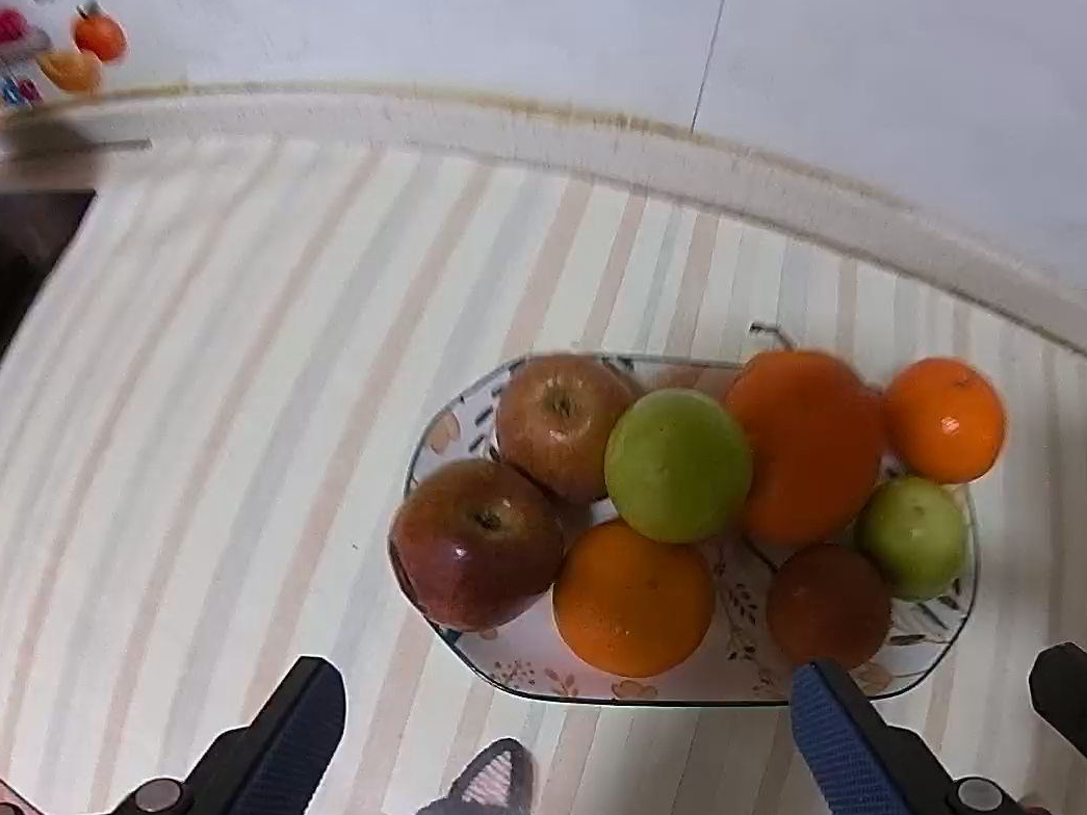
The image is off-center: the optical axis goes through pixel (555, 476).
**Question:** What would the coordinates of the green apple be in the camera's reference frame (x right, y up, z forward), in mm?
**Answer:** [37, 7, 207]

